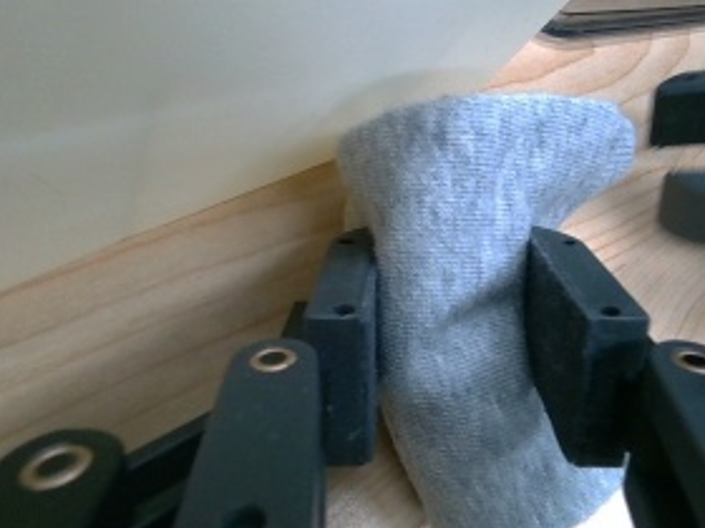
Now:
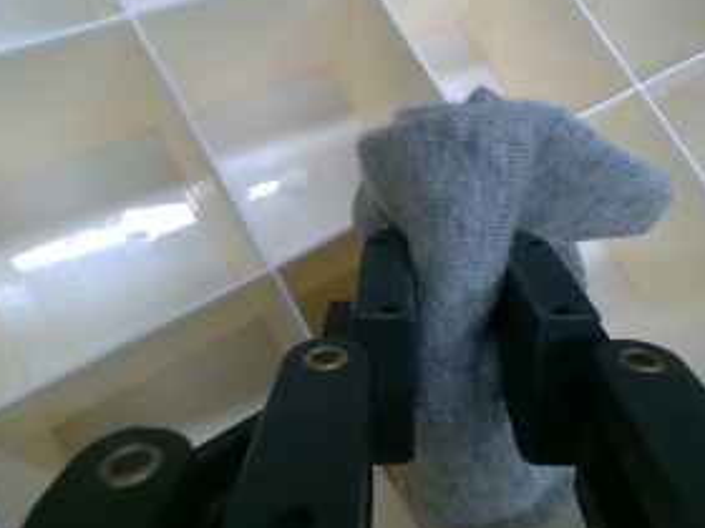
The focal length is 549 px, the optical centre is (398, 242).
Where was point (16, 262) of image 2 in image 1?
out of view
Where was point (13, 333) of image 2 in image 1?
out of view
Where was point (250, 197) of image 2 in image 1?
out of view
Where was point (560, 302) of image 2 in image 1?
on the gripper
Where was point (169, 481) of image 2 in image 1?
on the gripper
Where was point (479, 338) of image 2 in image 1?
moved
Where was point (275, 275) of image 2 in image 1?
moved
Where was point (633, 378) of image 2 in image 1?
on the gripper
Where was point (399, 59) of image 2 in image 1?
out of view
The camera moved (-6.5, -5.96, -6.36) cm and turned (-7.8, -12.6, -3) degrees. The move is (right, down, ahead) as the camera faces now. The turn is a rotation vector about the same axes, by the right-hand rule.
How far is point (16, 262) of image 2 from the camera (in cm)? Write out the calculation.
In image 1: out of view, so can't triangulate
Depth by eye ≈ 13.8 cm
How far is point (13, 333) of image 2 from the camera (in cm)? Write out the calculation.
In image 1: out of view, so can't triangulate
Depth by eye ≈ 13.3 cm
